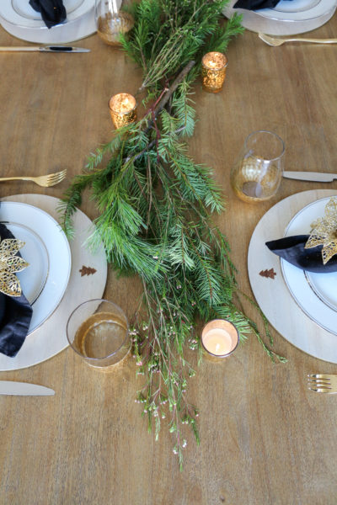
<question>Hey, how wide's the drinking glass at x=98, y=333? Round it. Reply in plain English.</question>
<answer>The drinking glass at x=98, y=333: about 9 cm.</answer>
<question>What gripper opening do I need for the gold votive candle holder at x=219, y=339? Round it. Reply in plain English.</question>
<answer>I'd say 5 cm.</answer>
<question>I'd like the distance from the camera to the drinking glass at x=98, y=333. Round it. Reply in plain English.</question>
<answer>It's about 72 cm away.</answer>
